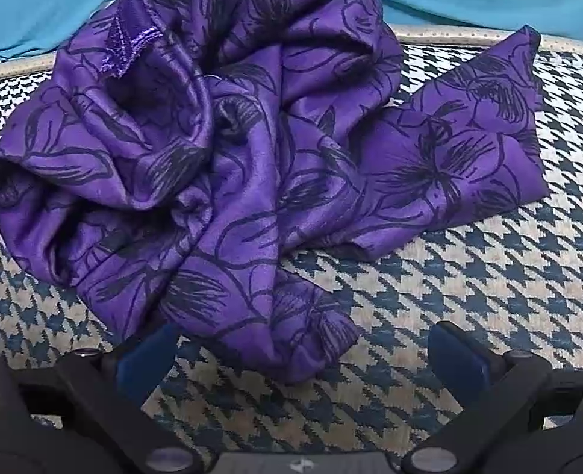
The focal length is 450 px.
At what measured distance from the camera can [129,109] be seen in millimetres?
223

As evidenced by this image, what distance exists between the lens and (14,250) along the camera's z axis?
218 mm

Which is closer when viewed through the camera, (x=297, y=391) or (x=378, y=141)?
(x=297, y=391)

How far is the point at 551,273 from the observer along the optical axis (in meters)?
0.227

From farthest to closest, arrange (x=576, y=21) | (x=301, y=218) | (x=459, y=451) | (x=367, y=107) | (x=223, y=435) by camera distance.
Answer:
(x=576, y=21) > (x=367, y=107) > (x=301, y=218) > (x=223, y=435) > (x=459, y=451)

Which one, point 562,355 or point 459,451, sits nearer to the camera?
point 459,451

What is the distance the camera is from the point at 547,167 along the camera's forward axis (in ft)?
0.887

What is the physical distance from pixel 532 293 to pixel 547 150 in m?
0.120

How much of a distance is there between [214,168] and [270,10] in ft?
0.287

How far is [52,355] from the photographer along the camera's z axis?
22.9 cm

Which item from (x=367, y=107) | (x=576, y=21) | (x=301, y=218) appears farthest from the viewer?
(x=576, y=21)

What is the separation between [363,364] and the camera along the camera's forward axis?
0.213 metres

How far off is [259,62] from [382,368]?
0.169 metres

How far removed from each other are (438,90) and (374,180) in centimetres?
10.3

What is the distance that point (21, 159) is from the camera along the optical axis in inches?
6.88

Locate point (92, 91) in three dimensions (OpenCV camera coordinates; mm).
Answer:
(-102, -73, 205)

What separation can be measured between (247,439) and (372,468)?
0.505ft

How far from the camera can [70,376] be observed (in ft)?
0.254

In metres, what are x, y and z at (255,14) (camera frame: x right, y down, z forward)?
(-0.019, -0.115, 0.213)

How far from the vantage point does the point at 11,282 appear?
268mm

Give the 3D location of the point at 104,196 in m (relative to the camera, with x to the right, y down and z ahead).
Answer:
(-0.078, -0.017, 0.176)

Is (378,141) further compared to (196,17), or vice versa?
(378,141)

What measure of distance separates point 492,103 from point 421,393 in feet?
0.717
